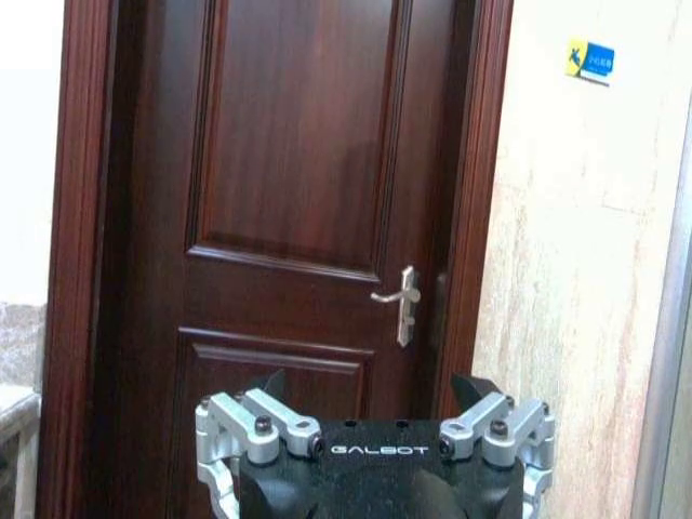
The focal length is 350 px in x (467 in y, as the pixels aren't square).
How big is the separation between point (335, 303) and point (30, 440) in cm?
61.5

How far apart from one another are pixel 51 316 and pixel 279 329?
427 mm

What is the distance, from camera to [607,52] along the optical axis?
2.701 ft

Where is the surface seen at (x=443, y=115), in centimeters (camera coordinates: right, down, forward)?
(22.7, -27.3, 86.0)

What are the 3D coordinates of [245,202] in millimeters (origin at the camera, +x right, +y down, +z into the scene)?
(-239, -104, 802)

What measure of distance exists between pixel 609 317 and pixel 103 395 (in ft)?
3.783

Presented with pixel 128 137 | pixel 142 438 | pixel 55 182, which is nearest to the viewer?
pixel 55 182

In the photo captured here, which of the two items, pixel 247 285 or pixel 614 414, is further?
pixel 614 414

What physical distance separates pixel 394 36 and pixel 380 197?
28.6cm

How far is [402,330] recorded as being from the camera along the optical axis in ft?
2.832

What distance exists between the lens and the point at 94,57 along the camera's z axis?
2.112 ft

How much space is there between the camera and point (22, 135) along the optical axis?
2.108ft

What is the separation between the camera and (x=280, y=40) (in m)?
0.793

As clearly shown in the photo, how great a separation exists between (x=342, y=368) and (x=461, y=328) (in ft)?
0.945

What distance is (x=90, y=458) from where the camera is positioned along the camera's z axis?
0.696 metres

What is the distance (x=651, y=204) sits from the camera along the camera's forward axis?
865 millimetres

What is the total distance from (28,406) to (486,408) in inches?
31.86

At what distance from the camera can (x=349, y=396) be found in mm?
862

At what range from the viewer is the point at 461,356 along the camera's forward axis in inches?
30.30

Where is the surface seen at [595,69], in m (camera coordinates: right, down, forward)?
(0.571, -0.341, 0.821)

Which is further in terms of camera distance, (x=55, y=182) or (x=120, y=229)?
(x=120, y=229)

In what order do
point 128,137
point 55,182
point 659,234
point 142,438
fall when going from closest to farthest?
1. point 55,182
2. point 128,137
3. point 142,438
4. point 659,234

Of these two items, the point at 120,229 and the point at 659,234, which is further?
the point at 659,234
